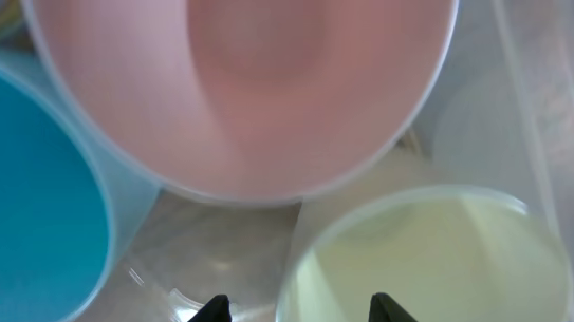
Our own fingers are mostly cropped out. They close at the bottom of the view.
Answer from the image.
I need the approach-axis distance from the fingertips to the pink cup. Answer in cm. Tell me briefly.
Something like 8.2 cm.
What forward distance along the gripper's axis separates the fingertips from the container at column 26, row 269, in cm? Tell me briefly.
Looks like 1.5 cm.
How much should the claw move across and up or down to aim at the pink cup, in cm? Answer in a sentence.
The move is 2.1 cm left and 4.4 cm up.
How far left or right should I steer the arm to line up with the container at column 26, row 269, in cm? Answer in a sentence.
That's 8.8 cm left.
